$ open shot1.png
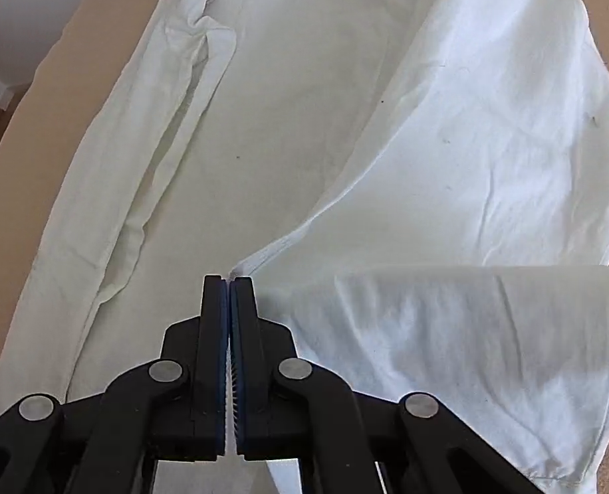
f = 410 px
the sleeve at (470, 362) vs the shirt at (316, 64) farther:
shirt
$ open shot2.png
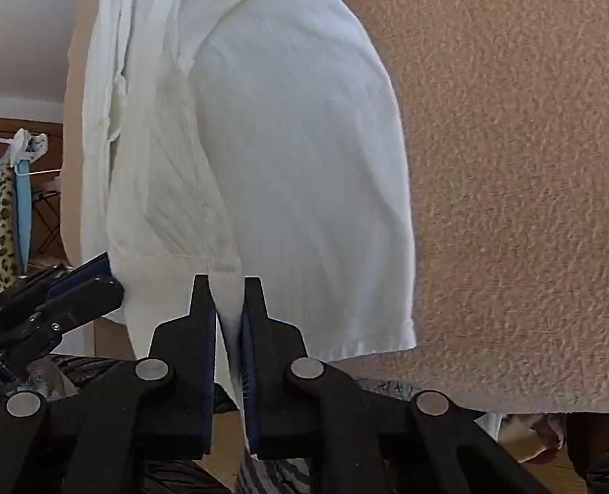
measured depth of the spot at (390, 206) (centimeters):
12.5
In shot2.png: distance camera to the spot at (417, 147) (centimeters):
11.7
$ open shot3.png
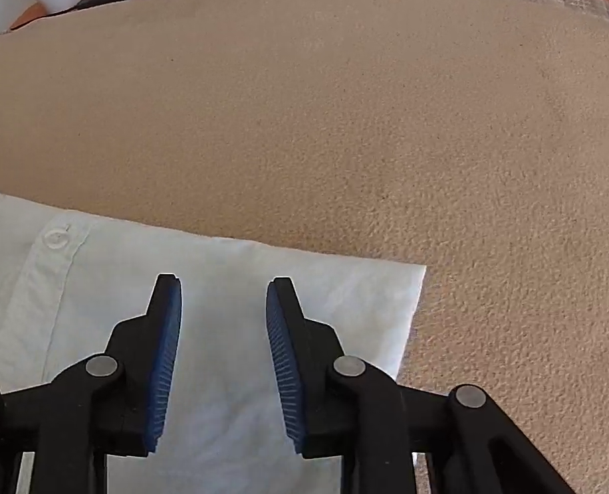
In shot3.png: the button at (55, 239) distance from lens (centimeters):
16.2
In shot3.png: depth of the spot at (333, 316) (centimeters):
13.9
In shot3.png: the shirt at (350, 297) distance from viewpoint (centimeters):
14.1
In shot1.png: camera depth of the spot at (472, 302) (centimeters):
15.1
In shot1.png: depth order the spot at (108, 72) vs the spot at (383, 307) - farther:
spot at (108, 72)
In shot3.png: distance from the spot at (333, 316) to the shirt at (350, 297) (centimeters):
0.9
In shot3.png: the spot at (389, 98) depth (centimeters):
19.6
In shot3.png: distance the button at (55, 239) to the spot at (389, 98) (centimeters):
17.6
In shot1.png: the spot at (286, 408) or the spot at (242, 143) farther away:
spot at (242, 143)
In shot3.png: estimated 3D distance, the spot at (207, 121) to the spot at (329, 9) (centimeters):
12.4
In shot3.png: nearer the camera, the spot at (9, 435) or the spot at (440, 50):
spot at (9, 435)
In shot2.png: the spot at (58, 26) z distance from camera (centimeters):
91.1
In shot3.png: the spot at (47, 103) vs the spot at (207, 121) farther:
spot at (47, 103)
